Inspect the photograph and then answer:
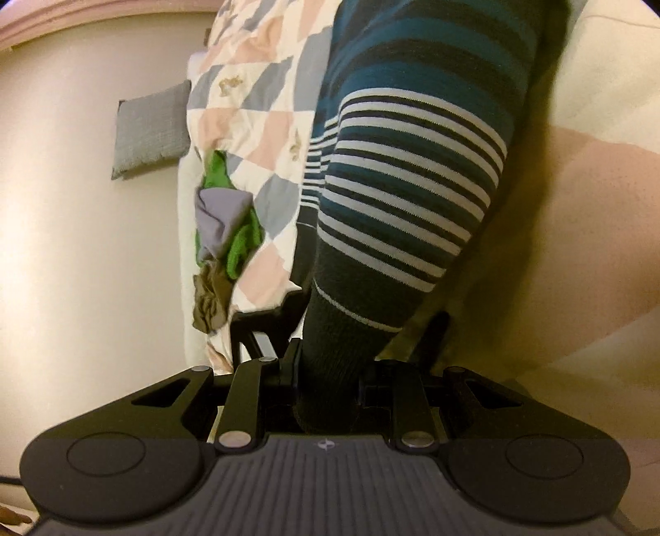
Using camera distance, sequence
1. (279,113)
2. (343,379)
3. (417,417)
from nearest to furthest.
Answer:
(417,417)
(343,379)
(279,113)

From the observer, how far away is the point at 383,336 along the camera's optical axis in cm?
9.5

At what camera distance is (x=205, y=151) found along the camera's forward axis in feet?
2.363

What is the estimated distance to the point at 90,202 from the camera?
1.025 m

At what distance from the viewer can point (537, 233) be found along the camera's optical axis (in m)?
0.109

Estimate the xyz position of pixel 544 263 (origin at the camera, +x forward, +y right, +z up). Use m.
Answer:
(0.107, 0.091, 0.008)

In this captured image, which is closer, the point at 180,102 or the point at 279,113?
the point at 279,113

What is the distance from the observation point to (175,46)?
3.824 feet

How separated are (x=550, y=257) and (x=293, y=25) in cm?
56.6

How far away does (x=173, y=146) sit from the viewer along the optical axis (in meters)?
1.065

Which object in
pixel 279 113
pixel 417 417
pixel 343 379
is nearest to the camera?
pixel 417 417

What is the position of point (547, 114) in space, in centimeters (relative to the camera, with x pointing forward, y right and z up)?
(9.2, 9.2, 7.1)

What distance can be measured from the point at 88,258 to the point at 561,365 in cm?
148.4

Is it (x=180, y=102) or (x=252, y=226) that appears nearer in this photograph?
(x=252, y=226)

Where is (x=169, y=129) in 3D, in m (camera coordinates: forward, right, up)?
(1.046, -0.667, 0.636)

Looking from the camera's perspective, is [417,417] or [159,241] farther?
[159,241]

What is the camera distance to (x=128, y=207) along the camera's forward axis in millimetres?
1097

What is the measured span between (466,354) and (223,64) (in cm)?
78.6

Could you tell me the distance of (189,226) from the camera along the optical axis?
108.6 cm

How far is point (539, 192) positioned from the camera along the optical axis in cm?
10.5

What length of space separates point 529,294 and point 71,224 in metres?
1.529

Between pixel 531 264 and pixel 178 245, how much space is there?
130.2 cm

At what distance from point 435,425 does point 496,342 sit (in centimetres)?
9.2
